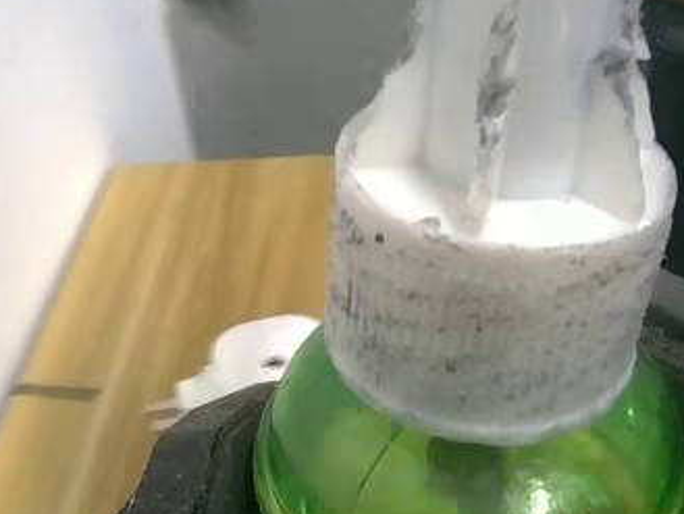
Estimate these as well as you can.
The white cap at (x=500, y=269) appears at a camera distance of 6 cm.
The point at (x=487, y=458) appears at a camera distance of 6 cm.
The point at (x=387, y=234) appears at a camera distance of 6 cm.
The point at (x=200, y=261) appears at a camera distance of 47 cm.
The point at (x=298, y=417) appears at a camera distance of 7 cm.
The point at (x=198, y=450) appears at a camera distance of 8 cm.
